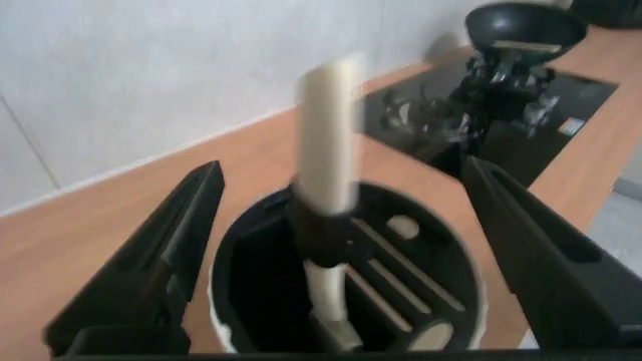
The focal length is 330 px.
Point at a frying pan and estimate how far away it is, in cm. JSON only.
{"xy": [514, 21], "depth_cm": 91.3}
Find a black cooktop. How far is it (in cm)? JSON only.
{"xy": [523, 151], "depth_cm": 61.4}
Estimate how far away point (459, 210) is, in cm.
50.3
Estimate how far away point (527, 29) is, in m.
0.902
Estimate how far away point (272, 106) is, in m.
0.736
